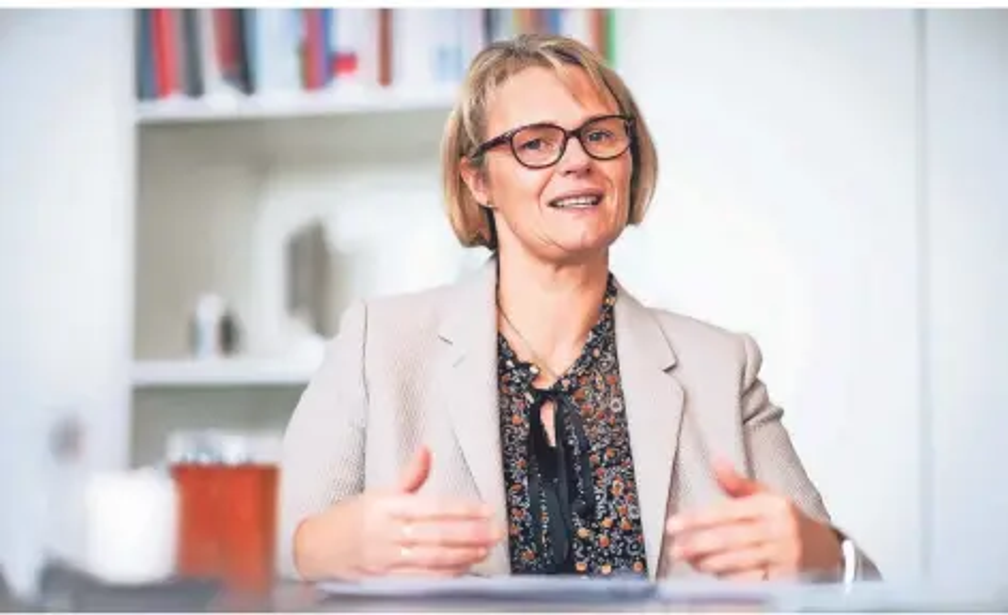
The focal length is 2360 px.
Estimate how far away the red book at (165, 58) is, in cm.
256.8
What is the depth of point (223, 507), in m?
1.785
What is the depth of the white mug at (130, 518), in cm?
176.5
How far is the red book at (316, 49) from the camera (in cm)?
253.9
